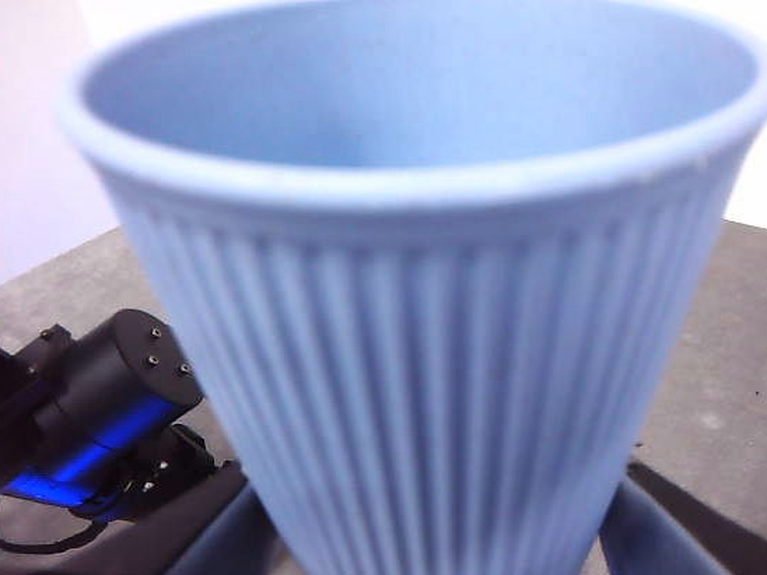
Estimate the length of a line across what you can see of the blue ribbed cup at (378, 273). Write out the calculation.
Real size ≈ 6.3 cm
Endpoints: (81, 149), (653, 389)
Size in pixels = √((653 - 81)² + (389 - 149)²) = 620 px
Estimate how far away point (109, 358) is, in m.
0.332
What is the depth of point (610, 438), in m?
0.077
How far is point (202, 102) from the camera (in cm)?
8.6
